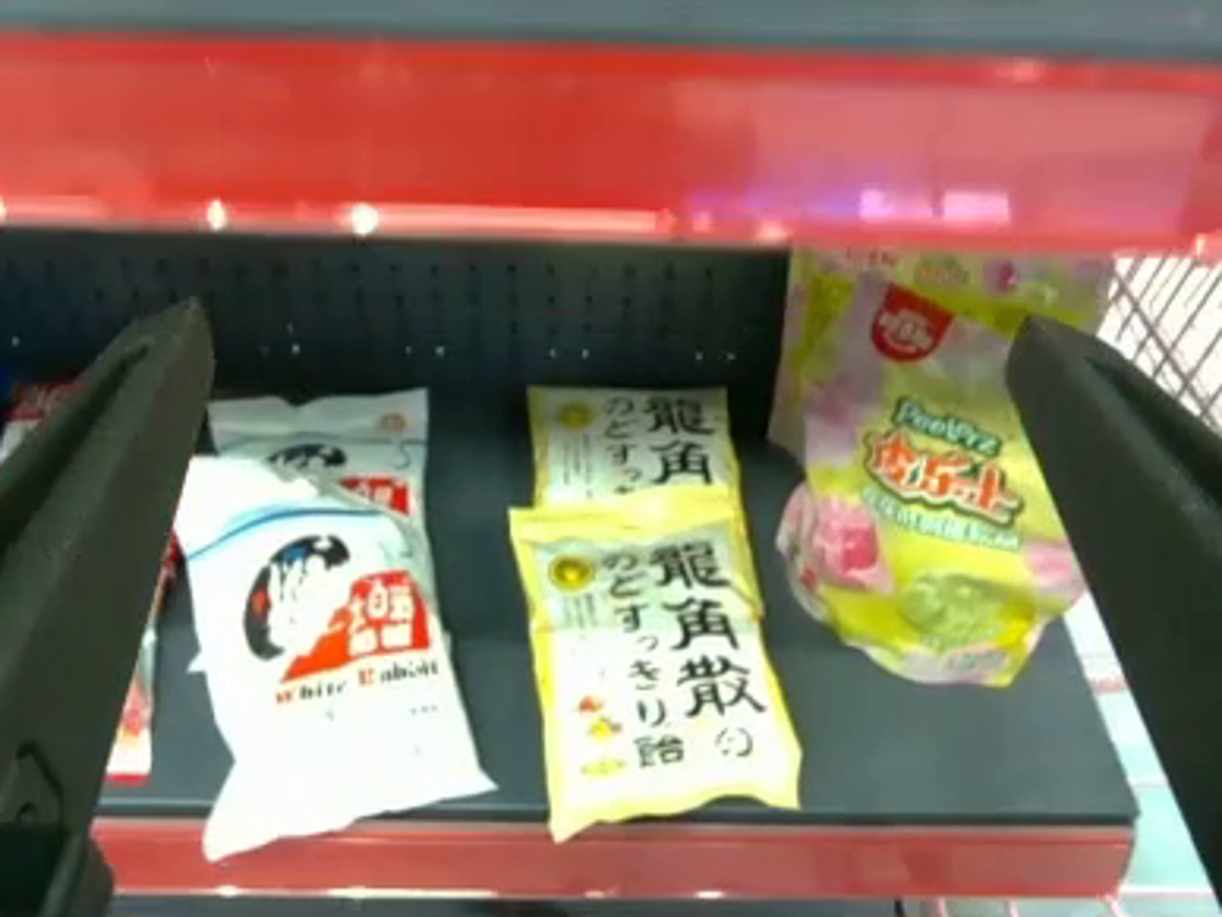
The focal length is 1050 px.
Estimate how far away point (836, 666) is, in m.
0.552
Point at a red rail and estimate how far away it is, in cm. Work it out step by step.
Location: (543, 137)
Edges: (538, 238), (544, 46)
Span in pixels = √((544 − 538)² + (238 − 46)²) = 192 px
Real span ≈ 3.8 cm
Depth = focal length × real span / span in pixels = 1050 × 3.8 / 192 = 20.8 cm
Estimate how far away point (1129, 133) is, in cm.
20.6
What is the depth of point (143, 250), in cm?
61.5
